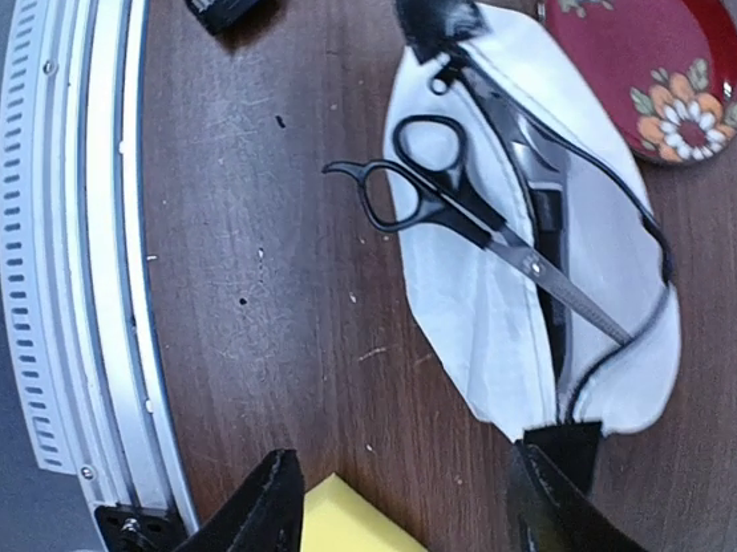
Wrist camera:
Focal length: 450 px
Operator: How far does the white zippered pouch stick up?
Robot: about 110 mm
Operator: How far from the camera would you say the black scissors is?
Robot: about 180 mm
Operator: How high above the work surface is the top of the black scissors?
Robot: about 96 mm
